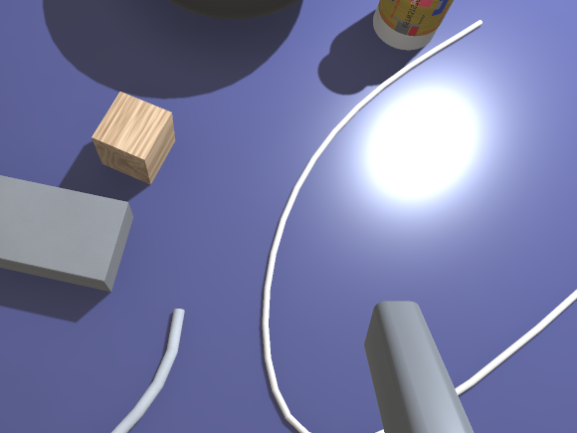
range to the block seen at 22,226 from gripper tips (centimeters) ... 22.7
fingertips to the bottle along approach axis (centimeters) ... 28.3
side offset from the jaws to the block seen at 134,137 (centimeters) ... 4.2 to the left
the block seen at 134,137 axial distance ahead of gripper (centimeters) ... 20.6
the spot at 498,229 along-axis offset from fingertips (centimeters) ... 19.2
